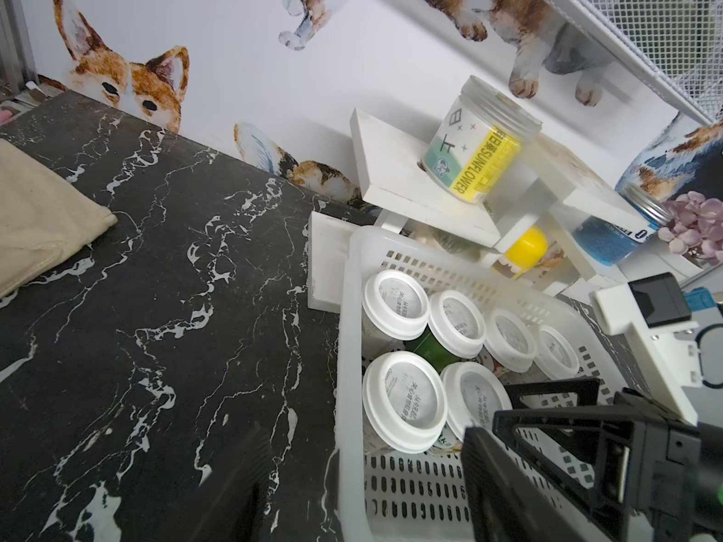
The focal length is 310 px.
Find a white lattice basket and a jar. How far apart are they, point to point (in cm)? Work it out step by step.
White lattice basket: pixel (704, 50), depth ≈ 30.4 cm
Jar: pixel (484, 131), depth ≈ 28.0 cm
Offset in the image plane ≈ 24.2 cm
Depth offset = 30.4 - 28.0 = 2.4 cm
Straight-line distance = sqrt(offset in the image plane^2 + depth offset^2) = sqrt(24.2^2 + 2.4^2) = 24.3 cm
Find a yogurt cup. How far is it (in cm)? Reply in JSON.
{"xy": [404, 395], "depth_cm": 23.9}
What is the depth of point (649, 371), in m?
0.217
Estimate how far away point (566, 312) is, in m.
0.407
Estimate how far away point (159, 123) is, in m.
0.451
